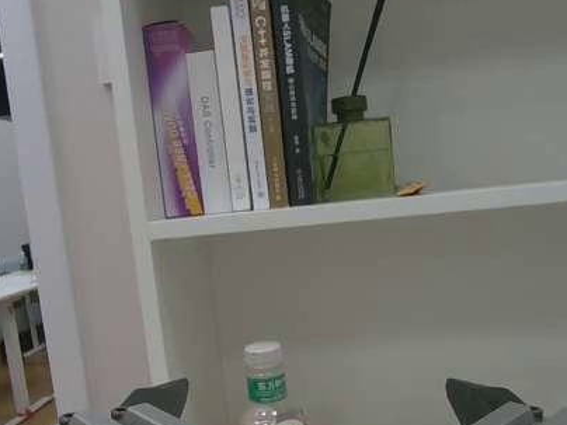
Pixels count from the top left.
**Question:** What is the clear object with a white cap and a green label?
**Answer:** It is a plastic bottle.

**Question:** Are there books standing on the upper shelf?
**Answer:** Yes, several books are standing on the upper shelf.

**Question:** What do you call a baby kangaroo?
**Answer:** A baby kangaroo is called a joey.

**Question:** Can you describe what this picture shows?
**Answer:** A white shelf unit holds a row of books and a green glass bottle with a dark stick on its upper level, with a clear plastic bottle below and two dark gripper fingers at the bottom edge.

**Question:** How far does the camera sit from pixel (282, 197)?
**Answer:** 58 centimetres.

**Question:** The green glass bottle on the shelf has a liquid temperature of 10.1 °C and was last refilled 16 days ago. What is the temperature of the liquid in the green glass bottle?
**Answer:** The liquid's temperature is 10.1 °C.

**Question:** How far does the spot at (264, 390) lie from the point of view of this shot?
**Answer:** 56 centimetres.

